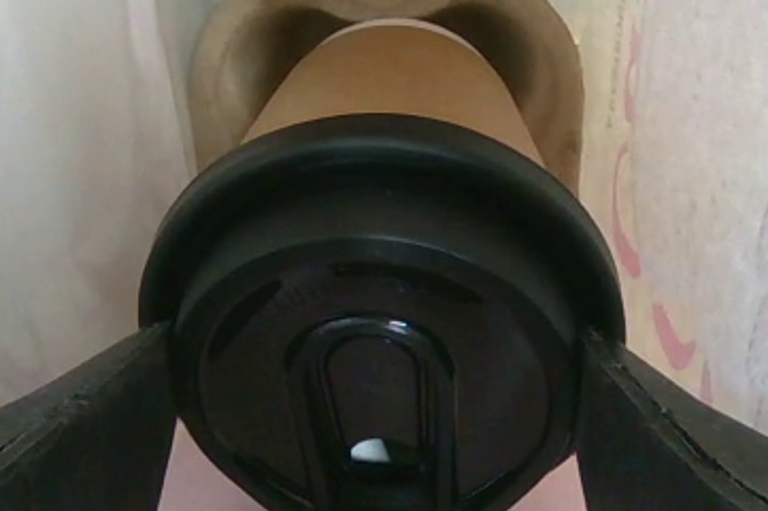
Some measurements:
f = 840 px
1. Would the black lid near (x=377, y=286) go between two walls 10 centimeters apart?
Yes.
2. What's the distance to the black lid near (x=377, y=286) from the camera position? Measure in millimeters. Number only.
131
